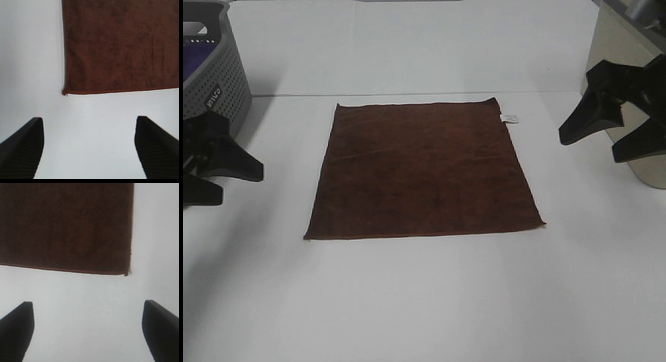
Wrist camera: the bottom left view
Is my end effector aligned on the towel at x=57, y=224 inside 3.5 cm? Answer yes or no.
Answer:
no
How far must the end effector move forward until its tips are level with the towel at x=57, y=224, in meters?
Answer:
0.234 m
